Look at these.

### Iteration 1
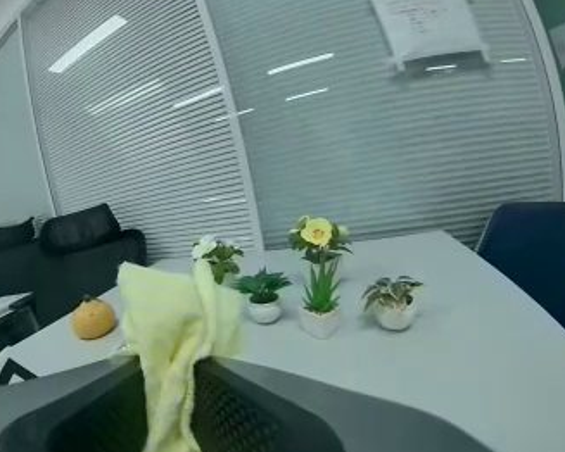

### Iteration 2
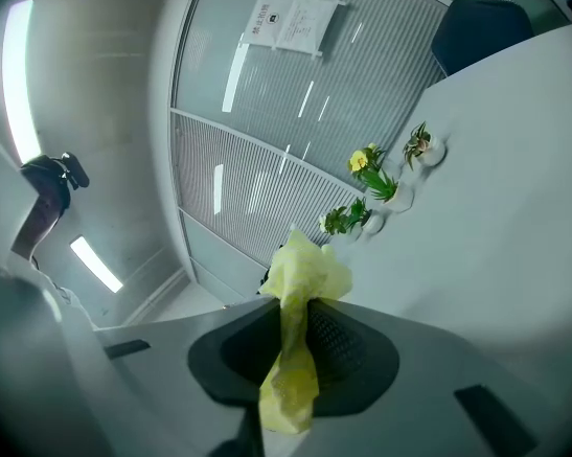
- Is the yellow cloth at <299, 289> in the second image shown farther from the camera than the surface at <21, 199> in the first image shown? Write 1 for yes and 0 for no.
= 0
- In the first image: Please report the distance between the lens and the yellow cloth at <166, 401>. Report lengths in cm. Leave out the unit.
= 8.7
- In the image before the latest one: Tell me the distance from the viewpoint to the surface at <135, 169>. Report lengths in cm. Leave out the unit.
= 94.5
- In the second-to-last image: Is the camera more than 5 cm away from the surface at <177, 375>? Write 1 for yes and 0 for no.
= 1
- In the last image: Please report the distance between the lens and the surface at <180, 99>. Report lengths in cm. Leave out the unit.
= 94.1
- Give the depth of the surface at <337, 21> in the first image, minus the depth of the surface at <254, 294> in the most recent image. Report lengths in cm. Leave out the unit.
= -133.8
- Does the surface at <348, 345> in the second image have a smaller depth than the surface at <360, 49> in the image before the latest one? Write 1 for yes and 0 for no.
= 1
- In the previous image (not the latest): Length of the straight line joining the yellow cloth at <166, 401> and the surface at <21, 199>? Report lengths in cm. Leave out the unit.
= 186.6
